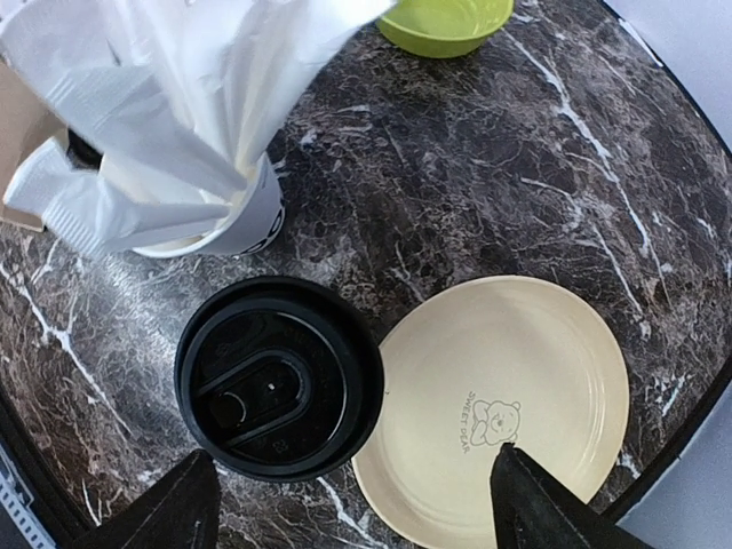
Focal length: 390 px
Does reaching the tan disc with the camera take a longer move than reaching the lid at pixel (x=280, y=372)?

Yes

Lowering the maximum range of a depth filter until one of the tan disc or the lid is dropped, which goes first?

The tan disc

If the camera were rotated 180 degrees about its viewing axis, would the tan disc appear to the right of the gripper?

No

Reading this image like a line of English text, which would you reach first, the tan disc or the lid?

The lid

